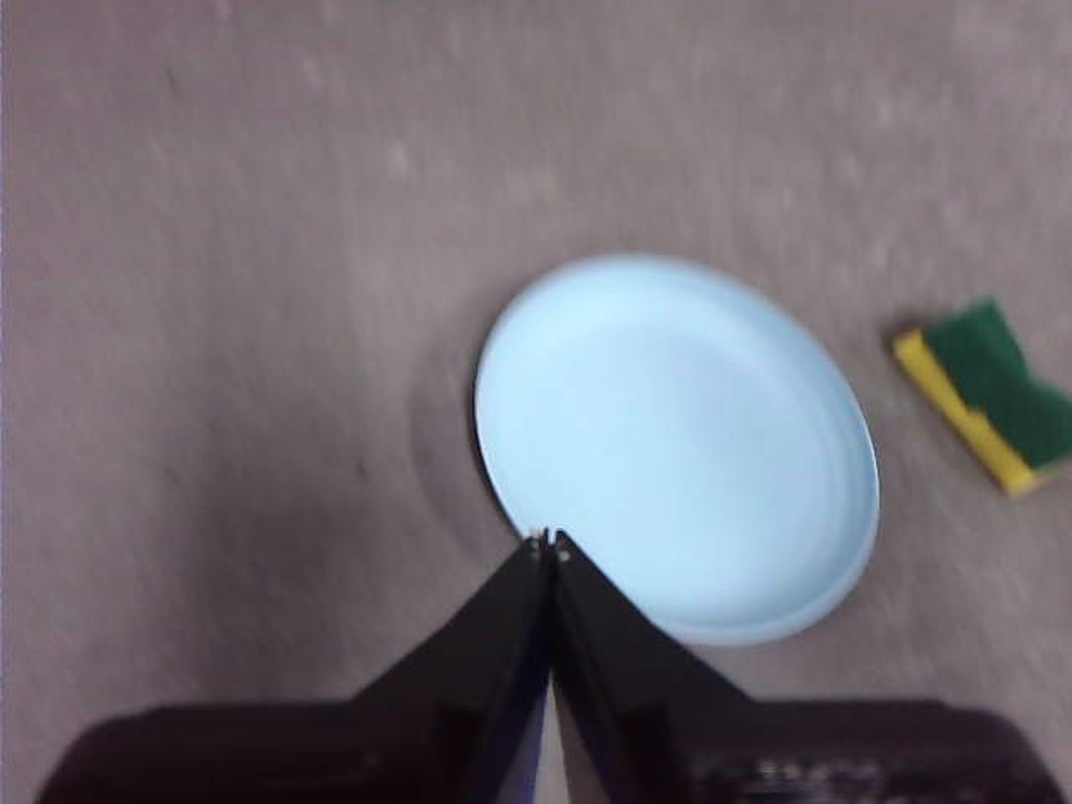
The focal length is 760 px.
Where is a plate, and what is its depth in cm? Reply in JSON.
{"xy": [664, 419], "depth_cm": 38.5}
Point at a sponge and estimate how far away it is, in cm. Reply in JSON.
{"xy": [965, 360], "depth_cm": 42.3}
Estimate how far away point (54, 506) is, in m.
0.294
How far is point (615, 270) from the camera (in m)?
0.400
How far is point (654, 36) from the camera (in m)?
0.565
